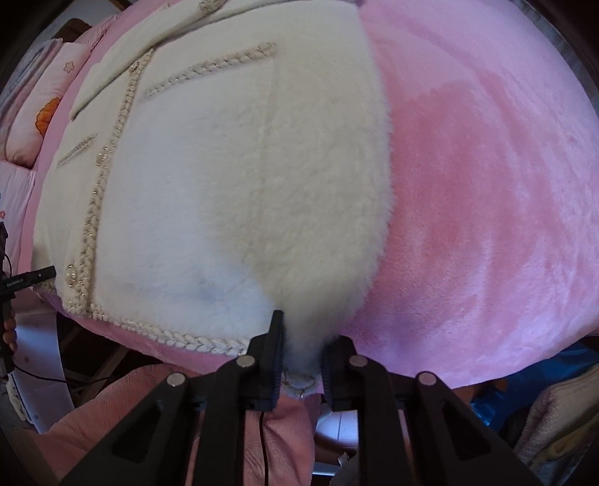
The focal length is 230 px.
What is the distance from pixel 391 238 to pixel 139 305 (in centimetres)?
16.7

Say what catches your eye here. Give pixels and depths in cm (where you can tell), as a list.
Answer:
- pink sleeve (103, 411)
- pink cover (487, 194): 9.2 cm

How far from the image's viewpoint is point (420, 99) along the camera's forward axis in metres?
0.100

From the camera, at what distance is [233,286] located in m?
0.115

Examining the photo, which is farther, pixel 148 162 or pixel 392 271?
pixel 148 162

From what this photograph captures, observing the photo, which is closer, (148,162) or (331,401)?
(331,401)

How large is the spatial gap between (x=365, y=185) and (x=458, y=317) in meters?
0.082

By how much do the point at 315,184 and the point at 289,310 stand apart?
0.199 feet

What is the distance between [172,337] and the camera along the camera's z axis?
0.120 meters

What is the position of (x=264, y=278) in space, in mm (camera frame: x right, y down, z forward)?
(-18, 10, 110)

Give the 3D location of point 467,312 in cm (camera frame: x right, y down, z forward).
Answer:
(8.7, 2.9, 9.3)

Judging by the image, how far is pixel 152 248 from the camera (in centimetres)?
12.6

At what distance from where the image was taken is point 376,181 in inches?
3.97

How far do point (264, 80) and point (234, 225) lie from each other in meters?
0.098

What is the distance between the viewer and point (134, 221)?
0.131 metres

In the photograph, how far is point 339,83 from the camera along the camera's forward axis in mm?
105

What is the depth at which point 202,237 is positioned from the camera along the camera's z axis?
0.385 feet

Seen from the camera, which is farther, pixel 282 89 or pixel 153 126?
pixel 153 126
